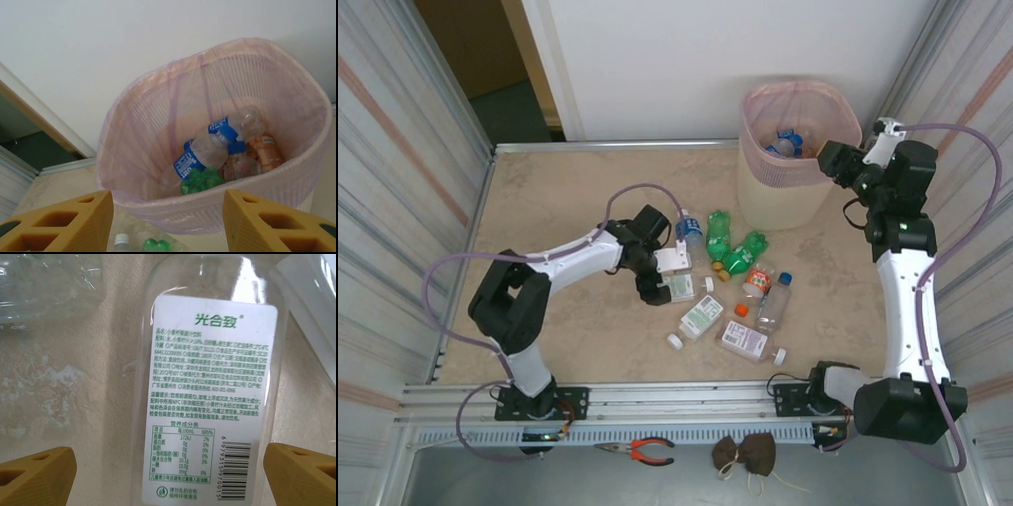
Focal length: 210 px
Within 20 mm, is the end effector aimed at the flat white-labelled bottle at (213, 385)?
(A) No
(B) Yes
A
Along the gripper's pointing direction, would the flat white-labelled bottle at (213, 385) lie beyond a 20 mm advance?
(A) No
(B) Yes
A
